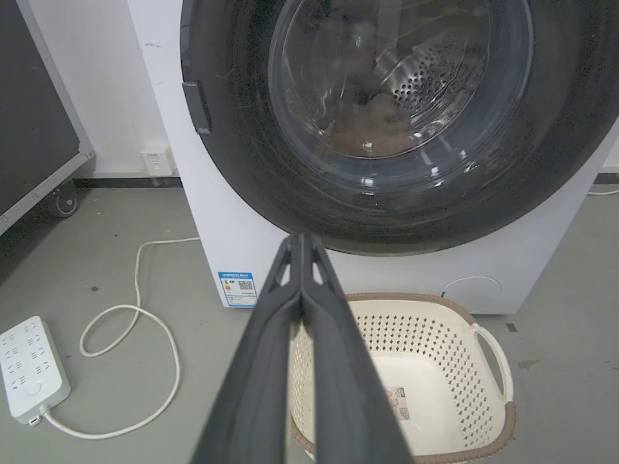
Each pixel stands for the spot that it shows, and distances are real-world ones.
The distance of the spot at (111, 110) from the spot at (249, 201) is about 85 centimetres.
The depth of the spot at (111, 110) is 100 centimetres.
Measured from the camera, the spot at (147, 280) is 81 centimetres away.
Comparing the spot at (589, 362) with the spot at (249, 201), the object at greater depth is the spot at (589, 362).
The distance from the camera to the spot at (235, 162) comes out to 42 centimetres.
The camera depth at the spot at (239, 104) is 38 centimetres.
